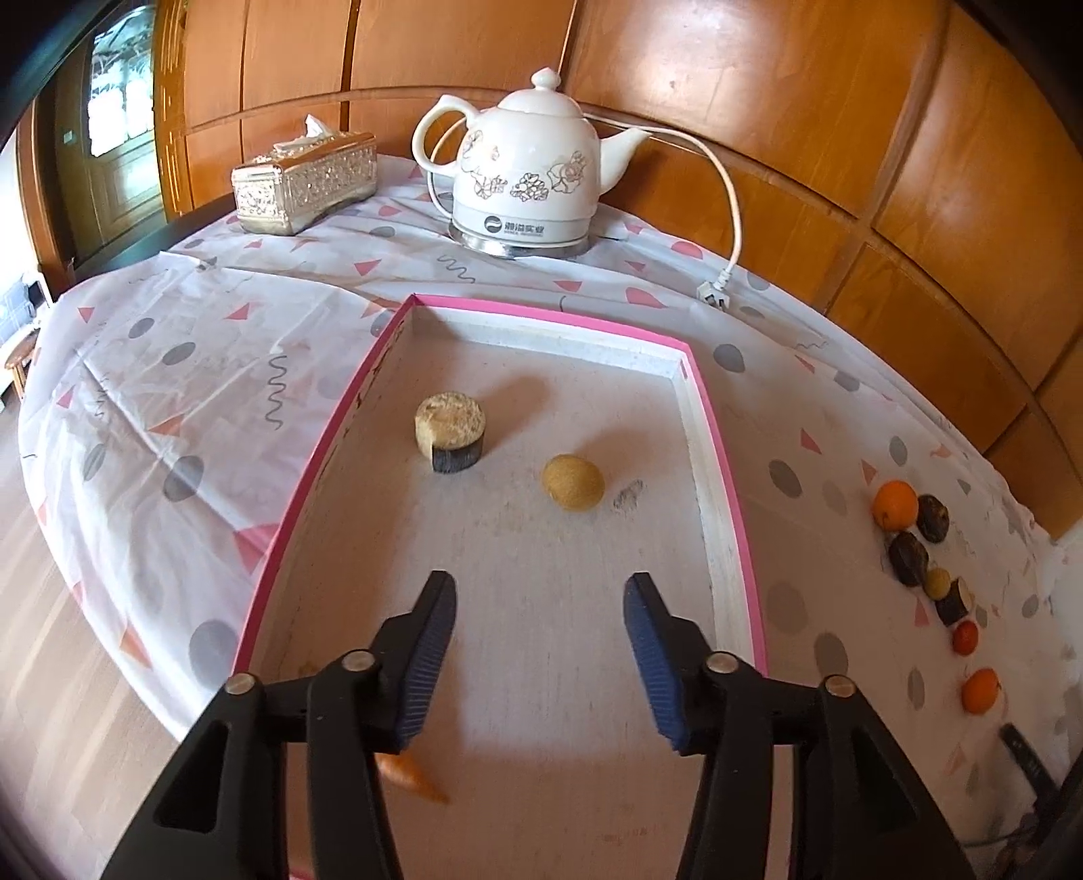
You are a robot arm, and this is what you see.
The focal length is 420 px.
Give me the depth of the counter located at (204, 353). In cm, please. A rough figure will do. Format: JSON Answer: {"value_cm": 22}
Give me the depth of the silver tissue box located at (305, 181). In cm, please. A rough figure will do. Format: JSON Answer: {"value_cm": 33}
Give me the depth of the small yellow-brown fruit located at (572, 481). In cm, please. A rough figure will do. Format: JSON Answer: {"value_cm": 18}
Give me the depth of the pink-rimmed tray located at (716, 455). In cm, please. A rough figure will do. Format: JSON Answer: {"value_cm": 20}
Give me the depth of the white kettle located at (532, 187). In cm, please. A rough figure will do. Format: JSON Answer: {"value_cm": 30}
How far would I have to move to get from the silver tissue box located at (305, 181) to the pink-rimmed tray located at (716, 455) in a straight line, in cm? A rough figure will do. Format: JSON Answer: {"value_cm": 49}
